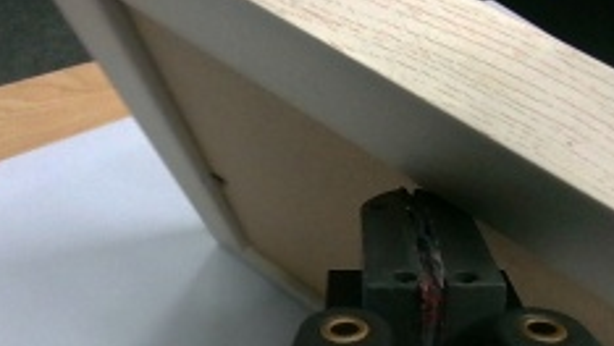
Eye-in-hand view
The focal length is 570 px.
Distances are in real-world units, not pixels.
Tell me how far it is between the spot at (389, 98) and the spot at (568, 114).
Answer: approx 1.0 inches
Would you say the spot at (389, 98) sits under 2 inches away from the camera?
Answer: No
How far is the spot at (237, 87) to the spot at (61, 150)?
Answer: Estimated: 7.7 inches.
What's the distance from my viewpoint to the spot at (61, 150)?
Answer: Looks like 12.4 inches.
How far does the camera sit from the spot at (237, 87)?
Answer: 6.1 inches, roughly.
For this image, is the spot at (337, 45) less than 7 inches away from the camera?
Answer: Yes
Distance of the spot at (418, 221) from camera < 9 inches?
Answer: Yes
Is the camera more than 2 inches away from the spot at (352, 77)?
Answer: Yes
